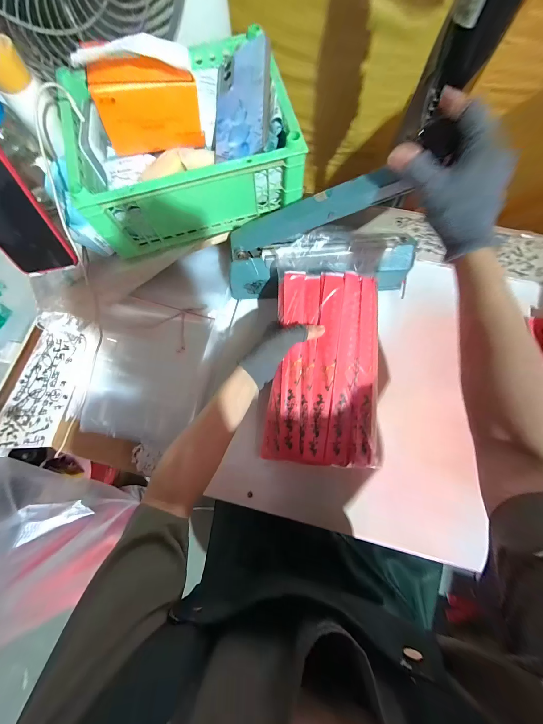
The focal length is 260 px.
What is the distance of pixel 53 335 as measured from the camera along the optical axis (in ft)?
1.299

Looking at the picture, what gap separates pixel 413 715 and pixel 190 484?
25.6cm

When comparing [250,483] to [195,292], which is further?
[195,292]

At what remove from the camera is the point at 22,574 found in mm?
418

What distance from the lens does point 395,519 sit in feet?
1.501

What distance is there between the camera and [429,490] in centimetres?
42.1

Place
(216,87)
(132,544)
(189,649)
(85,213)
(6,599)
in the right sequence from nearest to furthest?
(189,649) < (132,544) < (85,213) < (216,87) < (6,599)

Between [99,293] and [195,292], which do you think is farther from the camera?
[195,292]

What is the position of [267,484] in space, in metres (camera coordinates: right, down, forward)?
(-0.007, 0.190, 0.395)

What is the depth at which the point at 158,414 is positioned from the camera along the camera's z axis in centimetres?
43.8

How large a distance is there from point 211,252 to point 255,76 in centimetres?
23.8

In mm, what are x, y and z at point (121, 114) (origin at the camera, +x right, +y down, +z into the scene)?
(-178, -294, 304)

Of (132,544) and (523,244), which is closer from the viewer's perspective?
(132,544)

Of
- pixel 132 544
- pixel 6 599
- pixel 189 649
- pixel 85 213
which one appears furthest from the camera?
pixel 6 599

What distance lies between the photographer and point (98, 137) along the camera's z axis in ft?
1.125

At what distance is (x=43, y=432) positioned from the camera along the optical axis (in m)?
0.415

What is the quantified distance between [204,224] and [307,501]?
43.6 cm

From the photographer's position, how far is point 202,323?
0.445m

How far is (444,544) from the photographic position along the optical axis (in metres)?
0.386

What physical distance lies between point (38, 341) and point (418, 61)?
86.7cm

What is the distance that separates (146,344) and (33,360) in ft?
0.501

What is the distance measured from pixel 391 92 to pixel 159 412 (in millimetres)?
830

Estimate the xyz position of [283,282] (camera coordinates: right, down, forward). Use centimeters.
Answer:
(1.8, -11.6, 37.3)
